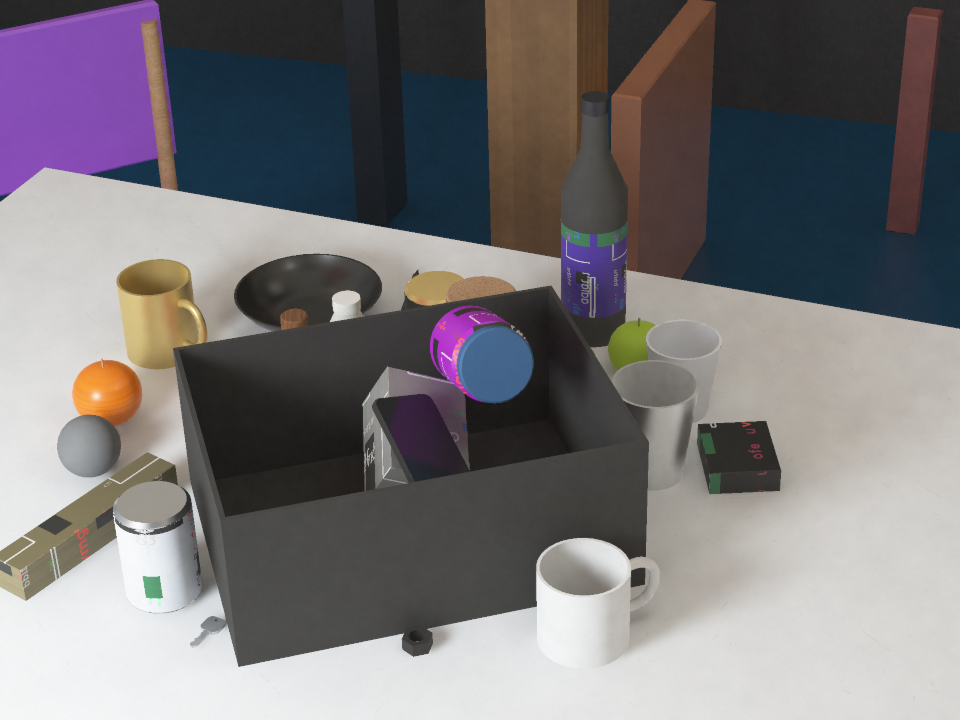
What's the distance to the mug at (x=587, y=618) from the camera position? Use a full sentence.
The mug at (x=587, y=618) lies at roughly 1.73 meters from the camera.
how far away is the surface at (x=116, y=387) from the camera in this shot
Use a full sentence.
Looking through the camera, the surface at (x=116, y=387) is about 2.07 meters away.
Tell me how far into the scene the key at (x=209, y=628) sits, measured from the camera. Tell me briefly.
The key at (x=209, y=628) is at a depth of 1.82 meters.
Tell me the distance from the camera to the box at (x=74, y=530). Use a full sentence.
Looking through the camera, the box at (x=74, y=530) is about 1.90 meters away.
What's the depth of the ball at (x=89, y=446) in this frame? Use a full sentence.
The ball at (x=89, y=446) has a depth from the camera of 1.99 meters.
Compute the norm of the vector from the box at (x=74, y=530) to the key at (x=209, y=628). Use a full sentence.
The direct distance between the box at (x=74, y=530) and the key at (x=209, y=628) works out to 0.18 meters.
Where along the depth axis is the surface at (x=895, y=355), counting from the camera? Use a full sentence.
The distance from the camera to the surface at (x=895, y=355) is 2.20 meters.
